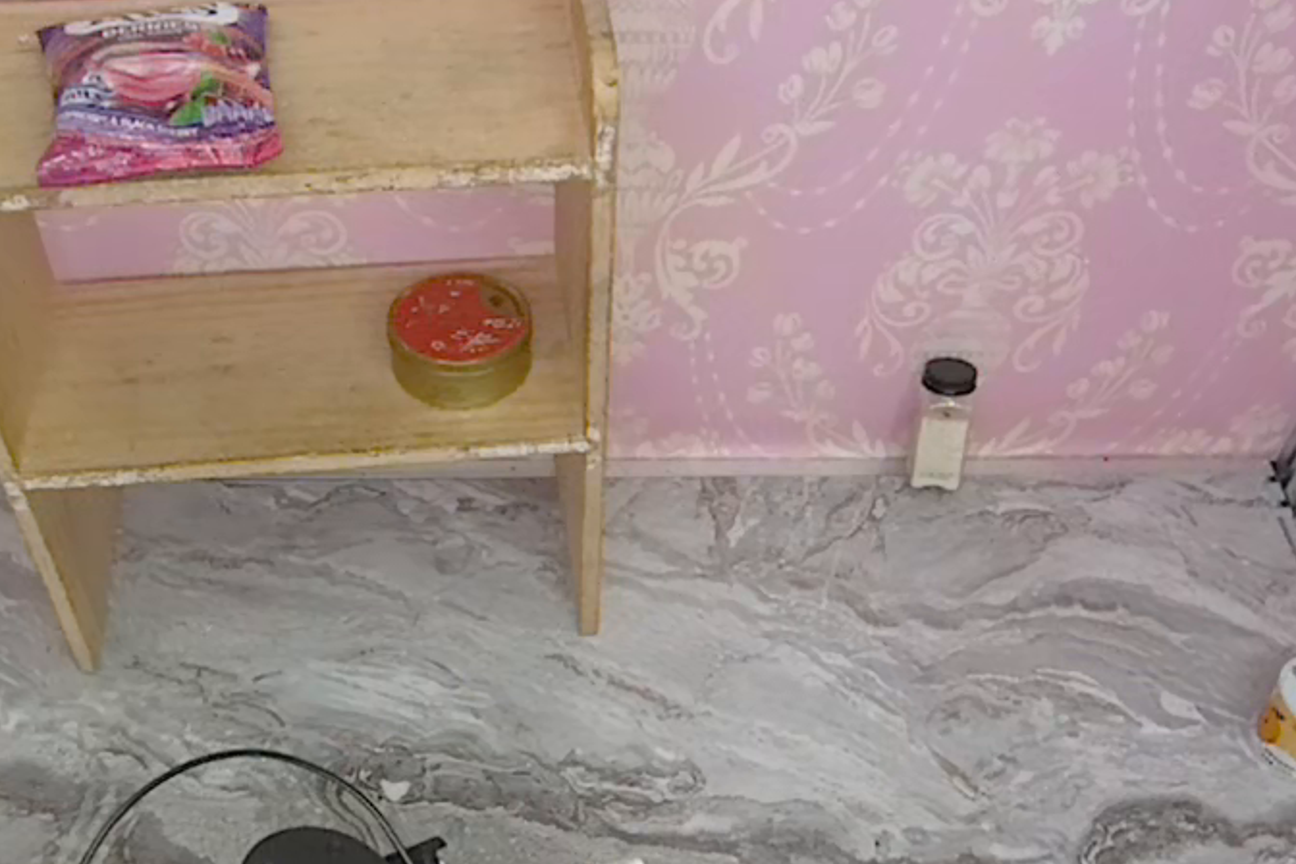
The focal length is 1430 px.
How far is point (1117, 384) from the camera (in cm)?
121.2
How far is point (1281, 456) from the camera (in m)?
1.264
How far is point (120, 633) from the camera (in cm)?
112.8
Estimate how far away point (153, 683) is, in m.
1.095
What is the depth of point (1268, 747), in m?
1.029
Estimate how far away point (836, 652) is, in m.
1.109
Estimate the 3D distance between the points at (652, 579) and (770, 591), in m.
0.095
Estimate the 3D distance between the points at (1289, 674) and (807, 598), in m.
0.349
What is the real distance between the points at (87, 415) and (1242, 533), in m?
0.928
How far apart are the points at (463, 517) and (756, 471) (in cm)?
26.0
